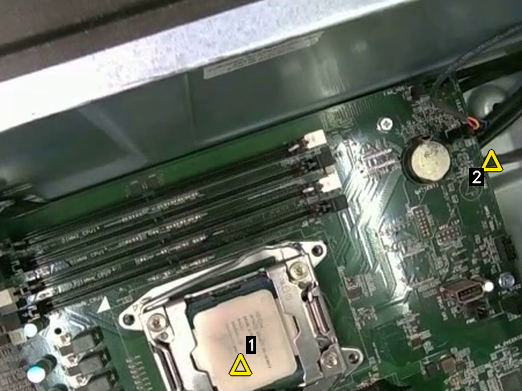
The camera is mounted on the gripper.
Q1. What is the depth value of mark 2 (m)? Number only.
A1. 0.250

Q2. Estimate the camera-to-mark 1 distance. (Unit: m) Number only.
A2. 0.209

